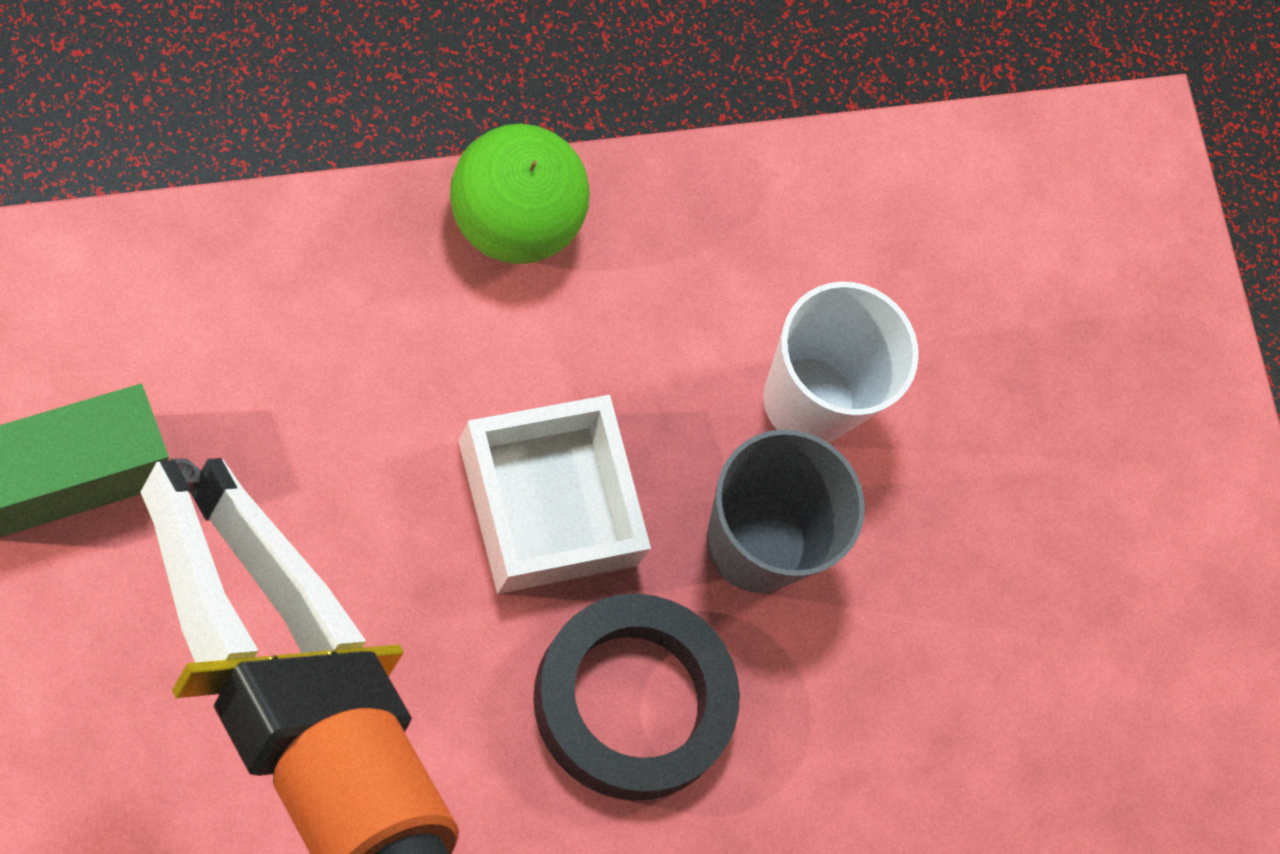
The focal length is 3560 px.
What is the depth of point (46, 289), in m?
2.027
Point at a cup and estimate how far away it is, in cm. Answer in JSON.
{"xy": [839, 361], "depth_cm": 210.2}
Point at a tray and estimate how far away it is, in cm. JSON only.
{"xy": [553, 494], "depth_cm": 204.8}
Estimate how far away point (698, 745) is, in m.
1.996
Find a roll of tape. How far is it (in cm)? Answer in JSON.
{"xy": [679, 641], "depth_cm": 201.4}
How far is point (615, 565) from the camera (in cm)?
203.3
